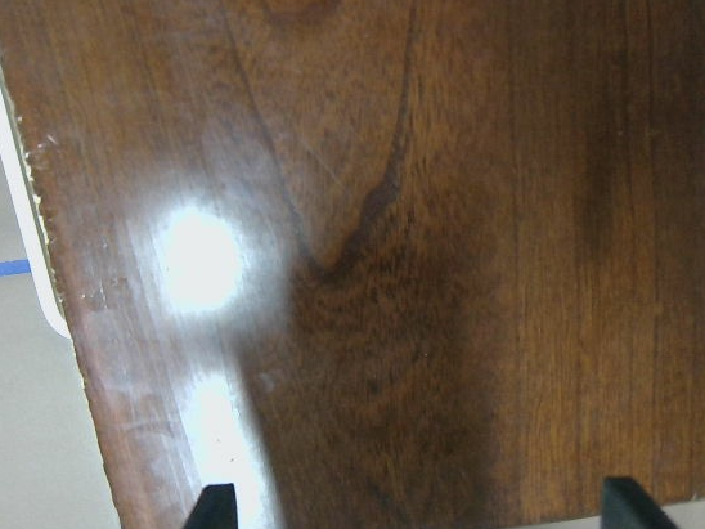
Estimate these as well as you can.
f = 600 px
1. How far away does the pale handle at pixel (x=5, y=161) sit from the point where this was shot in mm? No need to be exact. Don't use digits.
Four hundred twenty-two millimetres.
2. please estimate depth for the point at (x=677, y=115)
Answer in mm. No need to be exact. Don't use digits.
Two hundred fourteen millimetres.
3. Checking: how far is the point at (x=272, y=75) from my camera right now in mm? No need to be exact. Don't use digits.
Two hundred eleven millimetres.
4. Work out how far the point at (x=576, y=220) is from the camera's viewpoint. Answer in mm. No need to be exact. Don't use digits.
Two hundred twenty-two millimetres.
